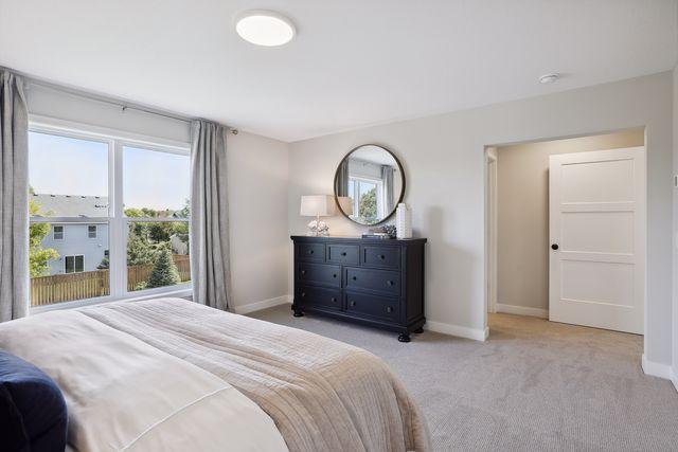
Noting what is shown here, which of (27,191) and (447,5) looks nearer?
(447,5)

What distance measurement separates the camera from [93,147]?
3.35 m

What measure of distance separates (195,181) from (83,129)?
1.12 meters

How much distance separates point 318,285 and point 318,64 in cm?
256

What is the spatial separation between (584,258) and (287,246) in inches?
150

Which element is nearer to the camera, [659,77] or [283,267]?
[659,77]

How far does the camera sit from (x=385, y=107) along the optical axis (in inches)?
141

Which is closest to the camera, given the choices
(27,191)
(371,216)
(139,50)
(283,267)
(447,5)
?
(447,5)

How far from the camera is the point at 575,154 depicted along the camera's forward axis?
4016mm

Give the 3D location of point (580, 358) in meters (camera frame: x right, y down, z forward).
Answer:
(2.12, 1.17, 3.02)

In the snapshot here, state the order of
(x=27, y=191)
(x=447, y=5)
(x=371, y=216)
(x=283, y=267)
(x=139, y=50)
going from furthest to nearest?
1. (x=283, y=267)
2. (x=371, y=216)
3. (x=27, y=191)
4. (x=139, y=50)
5. (x=447, y=5)

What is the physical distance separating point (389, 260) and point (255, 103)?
2.12m

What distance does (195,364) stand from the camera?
4.01ft

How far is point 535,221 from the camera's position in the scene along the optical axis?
4414 millimetres

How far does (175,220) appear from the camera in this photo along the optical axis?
12.9 ft

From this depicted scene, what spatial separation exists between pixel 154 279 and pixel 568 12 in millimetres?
4242

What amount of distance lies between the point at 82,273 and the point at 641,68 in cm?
508

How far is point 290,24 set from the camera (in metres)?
2.05

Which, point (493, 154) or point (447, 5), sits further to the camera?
point (493, 154)

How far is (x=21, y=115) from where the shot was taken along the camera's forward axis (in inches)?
109

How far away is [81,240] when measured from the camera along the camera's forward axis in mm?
3254

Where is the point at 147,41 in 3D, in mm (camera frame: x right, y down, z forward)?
(-1261, -1215, 2256)

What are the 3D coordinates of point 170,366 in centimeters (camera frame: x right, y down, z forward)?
(-55, 46, 112)
